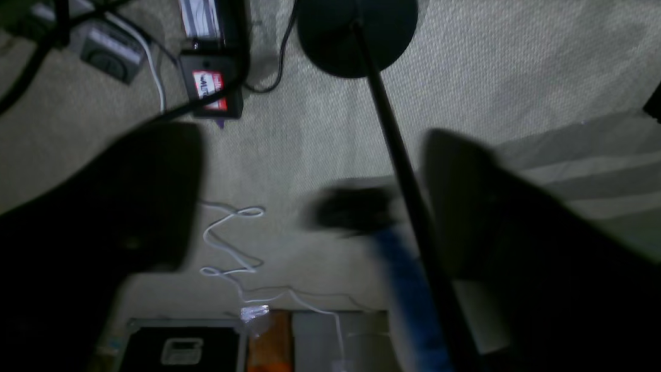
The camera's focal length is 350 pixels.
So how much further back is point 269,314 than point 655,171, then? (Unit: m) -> 0.45
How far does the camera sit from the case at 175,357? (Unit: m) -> 1.43
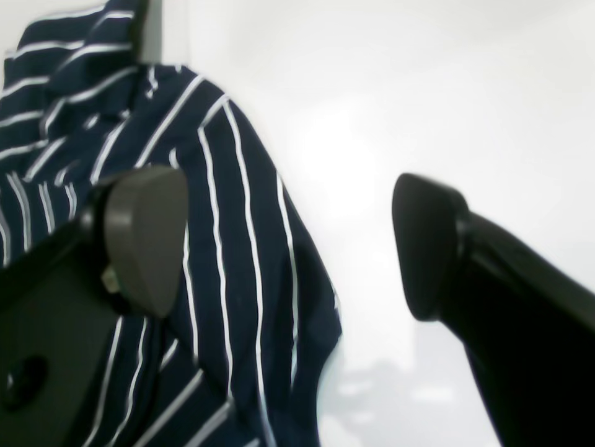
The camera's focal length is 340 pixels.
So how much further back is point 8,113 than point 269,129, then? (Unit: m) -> 0.06
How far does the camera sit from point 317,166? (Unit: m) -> 0.23
